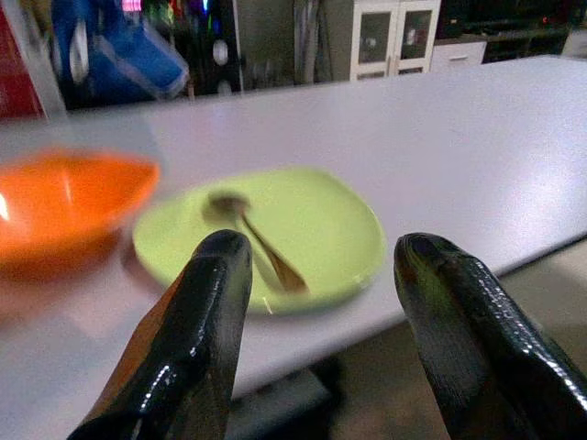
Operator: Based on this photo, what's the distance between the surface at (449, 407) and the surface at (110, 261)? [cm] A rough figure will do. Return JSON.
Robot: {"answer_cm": 29}
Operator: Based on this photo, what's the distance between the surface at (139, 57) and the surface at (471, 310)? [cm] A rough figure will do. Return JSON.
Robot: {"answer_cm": 94}
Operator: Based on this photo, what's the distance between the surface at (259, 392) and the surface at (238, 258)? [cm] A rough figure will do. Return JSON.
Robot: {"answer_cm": 15}
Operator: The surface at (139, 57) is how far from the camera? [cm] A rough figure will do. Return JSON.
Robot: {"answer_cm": 84}
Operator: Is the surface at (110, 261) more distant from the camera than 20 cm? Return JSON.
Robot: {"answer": true}
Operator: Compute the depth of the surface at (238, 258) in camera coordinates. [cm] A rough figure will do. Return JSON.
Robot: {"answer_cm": 9}
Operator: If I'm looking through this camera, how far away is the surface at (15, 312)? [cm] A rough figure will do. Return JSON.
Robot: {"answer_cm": 26}
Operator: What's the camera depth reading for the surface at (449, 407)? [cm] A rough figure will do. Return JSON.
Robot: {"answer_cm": 7}
